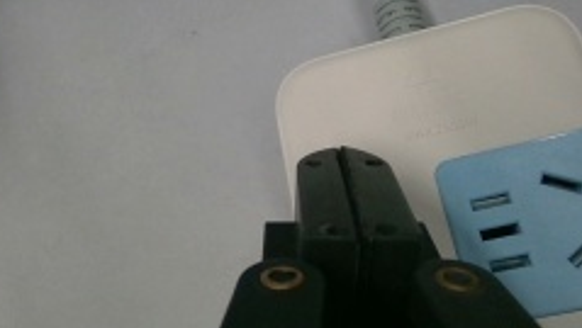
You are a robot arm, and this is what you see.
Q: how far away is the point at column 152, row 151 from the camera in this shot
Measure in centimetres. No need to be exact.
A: 16
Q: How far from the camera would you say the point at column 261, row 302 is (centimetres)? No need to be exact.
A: 6
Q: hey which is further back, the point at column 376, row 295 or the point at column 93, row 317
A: point at column 93, row 317
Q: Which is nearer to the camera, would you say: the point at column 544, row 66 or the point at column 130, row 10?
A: point at column 544, row 66
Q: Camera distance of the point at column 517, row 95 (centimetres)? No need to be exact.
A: 11
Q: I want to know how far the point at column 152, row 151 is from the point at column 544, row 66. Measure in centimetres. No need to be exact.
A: 11
